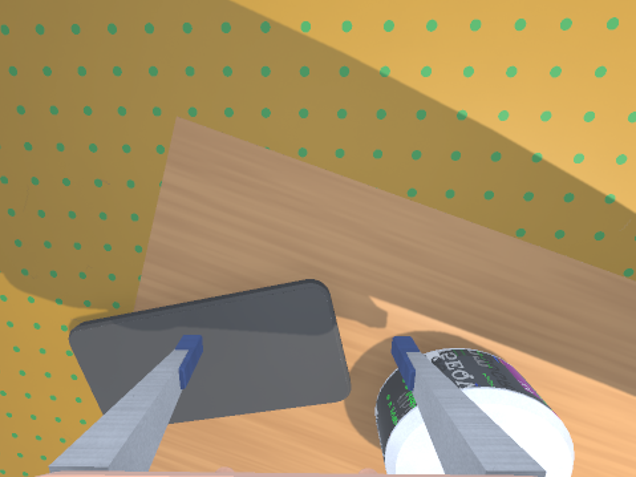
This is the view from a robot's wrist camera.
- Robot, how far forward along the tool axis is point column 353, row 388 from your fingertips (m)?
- About 0.02 meters
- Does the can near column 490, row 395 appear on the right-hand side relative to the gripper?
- Yes
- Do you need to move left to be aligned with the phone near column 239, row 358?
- Yes
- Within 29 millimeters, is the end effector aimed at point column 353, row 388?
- No
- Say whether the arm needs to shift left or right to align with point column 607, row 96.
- Right
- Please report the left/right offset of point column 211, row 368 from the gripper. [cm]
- Left: 5 centimeters
